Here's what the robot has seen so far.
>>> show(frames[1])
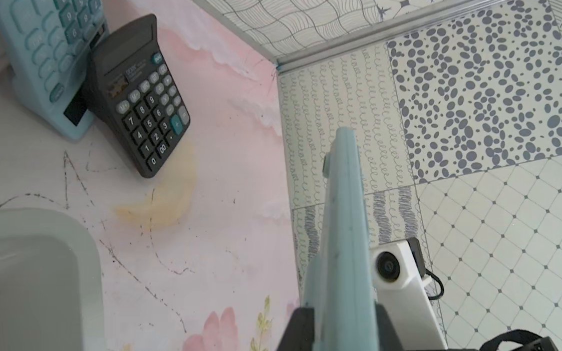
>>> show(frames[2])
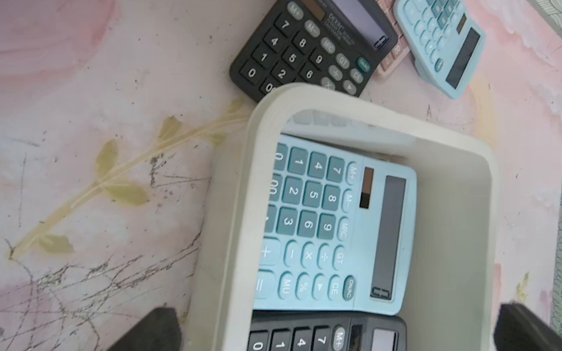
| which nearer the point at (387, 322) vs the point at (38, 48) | the point at (38, 48) |
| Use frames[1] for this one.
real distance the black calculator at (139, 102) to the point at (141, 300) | 200 mm |
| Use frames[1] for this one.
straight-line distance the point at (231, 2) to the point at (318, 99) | 293 mm |
